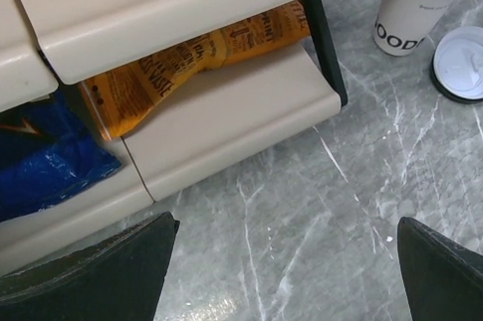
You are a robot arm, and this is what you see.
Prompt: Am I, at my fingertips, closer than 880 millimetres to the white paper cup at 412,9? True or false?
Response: True.

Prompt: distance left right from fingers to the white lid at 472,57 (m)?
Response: Maybe 0.219 metres to the right.

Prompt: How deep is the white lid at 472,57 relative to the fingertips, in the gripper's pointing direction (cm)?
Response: 35.0 centimetres along the approach axis.

